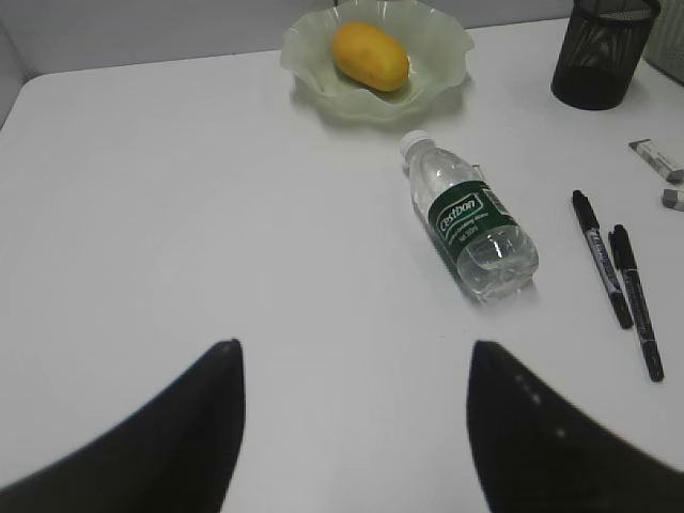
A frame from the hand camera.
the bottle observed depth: 388 millimetres
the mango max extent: 96 millimetres
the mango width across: 60 millimetres
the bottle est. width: 54 millimetres
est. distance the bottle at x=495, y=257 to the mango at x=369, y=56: 292 millimetres
